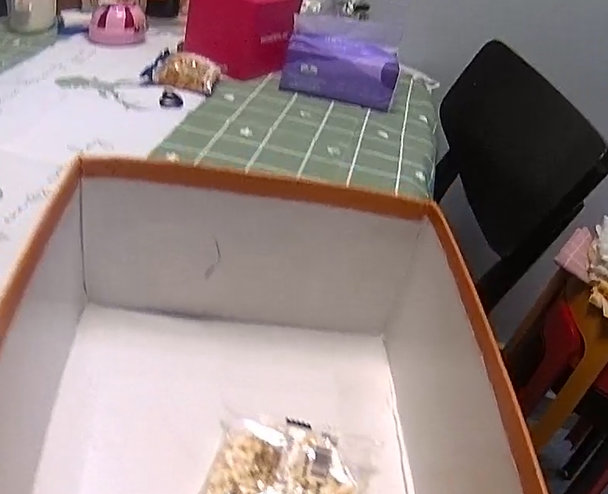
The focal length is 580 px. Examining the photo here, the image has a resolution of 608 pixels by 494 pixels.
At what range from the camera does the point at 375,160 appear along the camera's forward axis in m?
0.65

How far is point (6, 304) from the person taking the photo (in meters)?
0.22

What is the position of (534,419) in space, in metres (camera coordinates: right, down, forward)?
(0.428, 0.303, 0.991)

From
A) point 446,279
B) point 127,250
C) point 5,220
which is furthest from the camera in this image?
point 5,220

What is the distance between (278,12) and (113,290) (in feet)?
1.75

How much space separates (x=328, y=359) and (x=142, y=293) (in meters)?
0.13

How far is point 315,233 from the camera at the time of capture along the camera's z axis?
1.167 ft

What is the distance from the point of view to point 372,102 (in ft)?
2.53

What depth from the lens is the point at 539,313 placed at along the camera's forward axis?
1.01 meters

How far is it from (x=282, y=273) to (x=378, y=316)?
7.6 cm

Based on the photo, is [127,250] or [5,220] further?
[5,220]

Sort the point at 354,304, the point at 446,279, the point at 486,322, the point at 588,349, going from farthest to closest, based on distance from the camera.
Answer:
the point at 588,349, the point at 354,304, the point at 446,279, the point at 486,322

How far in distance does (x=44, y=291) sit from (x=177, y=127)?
1.269ft

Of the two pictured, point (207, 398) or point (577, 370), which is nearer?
point (207, 398)

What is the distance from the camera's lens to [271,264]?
367 mm

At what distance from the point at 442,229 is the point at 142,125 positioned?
405 millimetres

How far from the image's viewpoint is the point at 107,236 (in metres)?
0.34

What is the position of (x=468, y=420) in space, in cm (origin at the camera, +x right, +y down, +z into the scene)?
(7.8, 7.9, 25.9)

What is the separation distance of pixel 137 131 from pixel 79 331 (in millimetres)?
310

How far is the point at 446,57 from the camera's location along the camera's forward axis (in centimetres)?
100.2

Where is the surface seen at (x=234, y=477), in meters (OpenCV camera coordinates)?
(-0.035, 0.113, 0.272)

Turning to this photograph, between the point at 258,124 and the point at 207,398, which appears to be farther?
the point at 258,124

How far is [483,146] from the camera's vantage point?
0.75 meters
